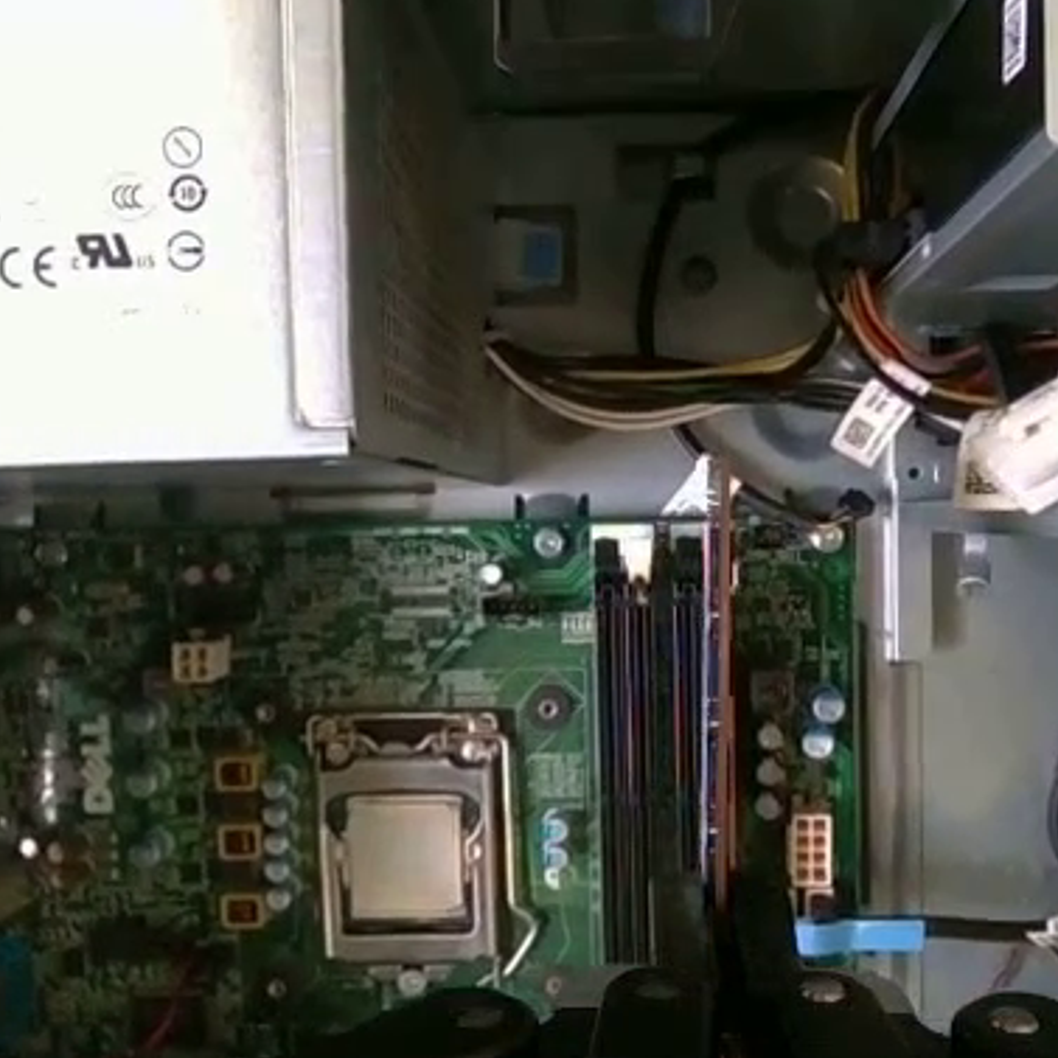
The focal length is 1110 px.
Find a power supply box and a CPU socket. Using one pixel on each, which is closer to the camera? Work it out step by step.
Power supply box: pixel (108, 183), depth ≈ 14.6 cm
CPU socket: pixel (413, 784), depth ≈ 29.1 cm
Depths: 14.6 < 29.1
Closer to the camera: power supply box
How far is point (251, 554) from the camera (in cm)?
29.3
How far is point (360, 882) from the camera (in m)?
0.291
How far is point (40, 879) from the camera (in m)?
0.298
